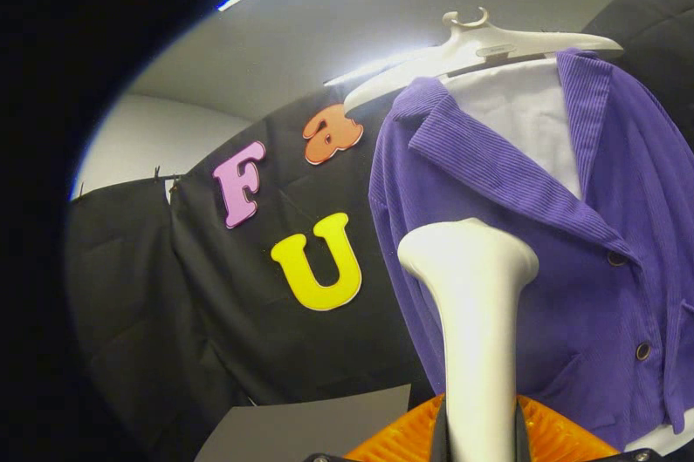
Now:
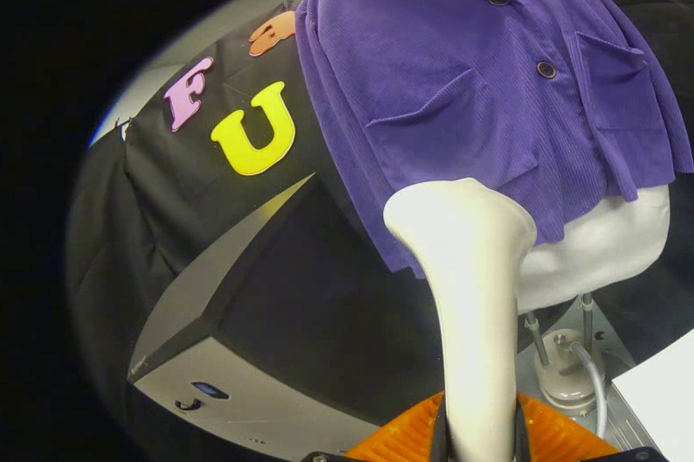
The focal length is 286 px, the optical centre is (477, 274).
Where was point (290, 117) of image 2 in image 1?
[355, 259]
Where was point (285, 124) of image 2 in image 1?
[351, 267]
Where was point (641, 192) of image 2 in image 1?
[687, 412]
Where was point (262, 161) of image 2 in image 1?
[327, 300]
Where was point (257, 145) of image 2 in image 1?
[321, 281]
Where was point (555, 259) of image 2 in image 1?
out of view
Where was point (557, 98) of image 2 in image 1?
[645, 372]
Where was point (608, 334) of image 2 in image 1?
hidden
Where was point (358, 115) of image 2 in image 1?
hidden
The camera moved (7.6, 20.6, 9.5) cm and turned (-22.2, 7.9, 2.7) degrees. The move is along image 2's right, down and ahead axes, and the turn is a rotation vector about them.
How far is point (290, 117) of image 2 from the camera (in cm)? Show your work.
Match in image 1: (355, 259)
Lens distortion: too large to triangulate
Depth ≈ 56.2 cm
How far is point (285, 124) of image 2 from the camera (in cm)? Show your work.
Match in image 1: (351, 267)
Lens distortion: too large to triangulate
Depth ≈ 57.0 cm
